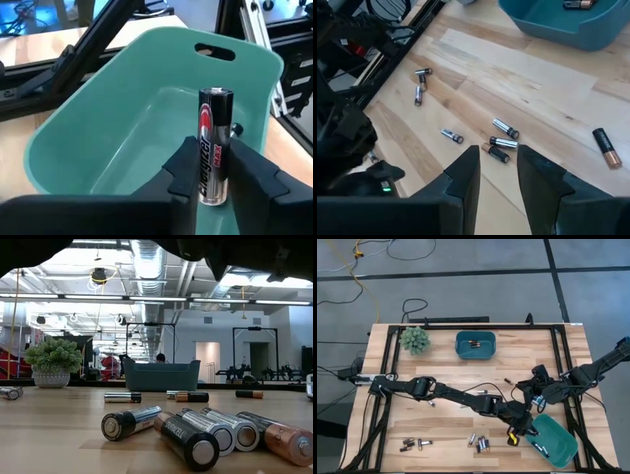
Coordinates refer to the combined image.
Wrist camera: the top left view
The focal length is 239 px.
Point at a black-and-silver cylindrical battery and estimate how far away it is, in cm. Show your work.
Position in the image: (213, 143)
Opposite edges: (199, 146), (227, 147)
Apparent size = √((227 − 199)² + (147 − 146)²) = 28 px
Physical size ≈ 1.1 cm
Distance = focal length × physical size / apparent size = 239 × 1.1 / 28 = 9.4 cm
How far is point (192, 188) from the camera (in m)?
0.062
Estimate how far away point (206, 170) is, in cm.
9.2
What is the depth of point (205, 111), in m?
0.090
